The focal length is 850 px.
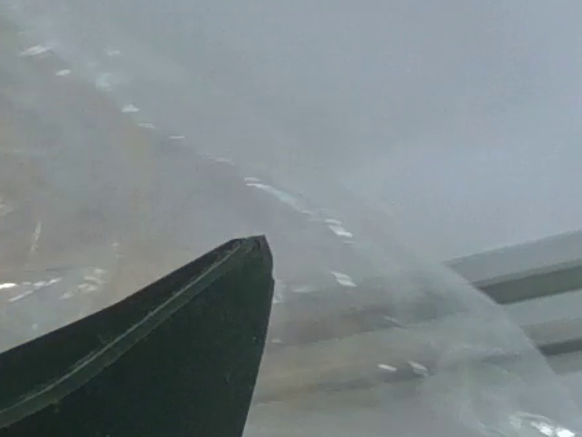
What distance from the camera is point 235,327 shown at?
5.54 inches

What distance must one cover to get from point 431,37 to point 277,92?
0.064m

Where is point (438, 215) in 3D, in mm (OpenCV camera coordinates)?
(54, -1, 309)

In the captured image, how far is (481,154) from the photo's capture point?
0.948 ft

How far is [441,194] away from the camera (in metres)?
0.304

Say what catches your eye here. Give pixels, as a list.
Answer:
- zip-top bag (24, 189)

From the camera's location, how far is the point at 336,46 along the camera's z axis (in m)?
0.293

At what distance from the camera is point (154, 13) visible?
315mm

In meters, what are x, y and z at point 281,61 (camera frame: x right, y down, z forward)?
(-0.002, -0.056, 0.305)

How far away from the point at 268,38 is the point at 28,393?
225 millimetres

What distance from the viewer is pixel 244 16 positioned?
0.301 metres

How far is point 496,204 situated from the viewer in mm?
296

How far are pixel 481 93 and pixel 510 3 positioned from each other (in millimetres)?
34

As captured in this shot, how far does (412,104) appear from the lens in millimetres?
291
